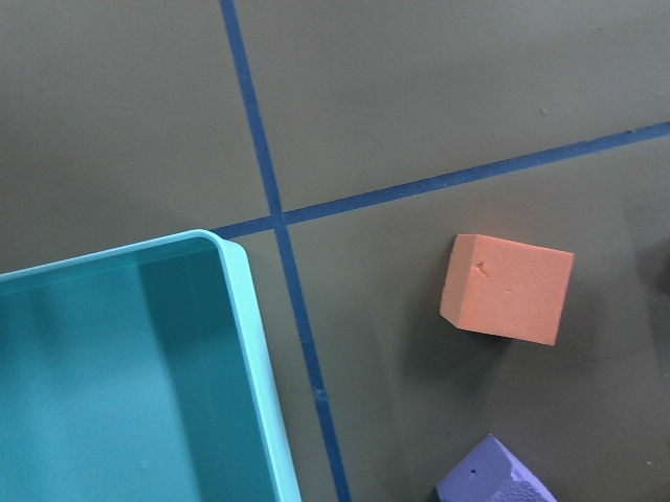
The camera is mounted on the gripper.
Give me the range from the camera to the spot at pixel (509, 403).
a: 87 mm b: 179 mm c: 372 mm d: 773 mm
c
Give me the range from the camera to the spot at pixel (202, 76).
a: 356 mm b: 166 mm
a
Give me the range from the camera to the spot at pixel (536, 464).
a: 375 mm b: 263 mm
a
Give me the range from the camera to the spot at pixel (505, 314).
a: 160 mm b: 307 mm
b
Give me the range from the camera to the spot at pixel (364, 468).
a: 723 mm b: 375 mm c: 194 mm d: 101 mm
b
